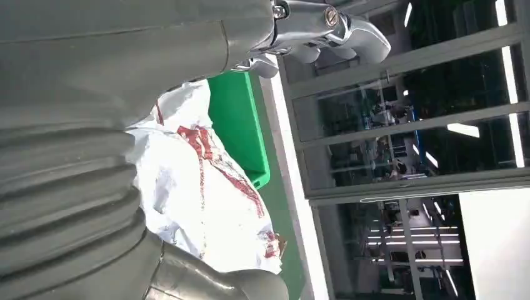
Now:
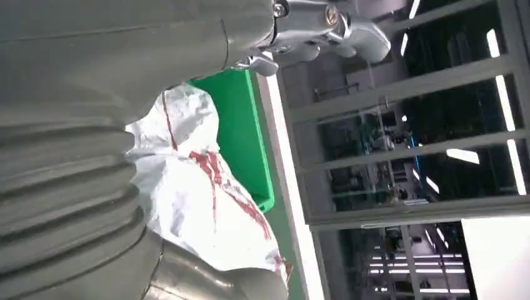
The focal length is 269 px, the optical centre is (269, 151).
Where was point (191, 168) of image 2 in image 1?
[178, 143]
